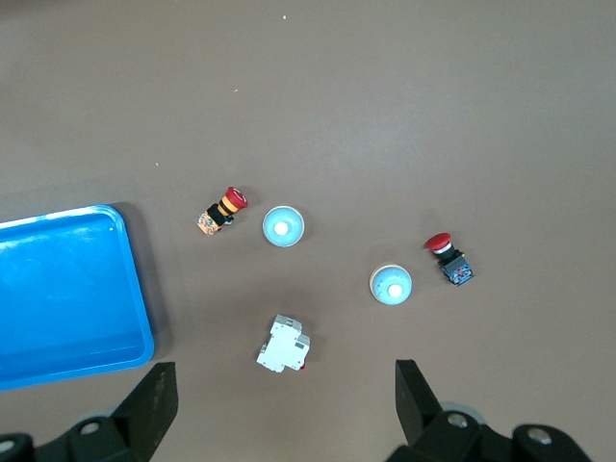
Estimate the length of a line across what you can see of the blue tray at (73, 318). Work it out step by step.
True size ≈ 26.4 cm
Edge pixels: (50, 214), (78, 376)
Size in pixels = √((78 − 50)² + (376 − 214)²) = 164 px
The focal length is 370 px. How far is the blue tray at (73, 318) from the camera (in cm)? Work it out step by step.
Depth = focal length × true size ÷ size in pixels = 370 × 26.4 ÷ 164 = 59.6 cm
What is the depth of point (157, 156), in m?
0.576
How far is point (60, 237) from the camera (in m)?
0.595
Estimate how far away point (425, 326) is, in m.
0.603
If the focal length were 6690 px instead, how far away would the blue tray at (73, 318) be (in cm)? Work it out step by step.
Depth = focal length × true size ÷ size in pixels = 6690 × 26.4 ÷ 164 = 1076.9 cm
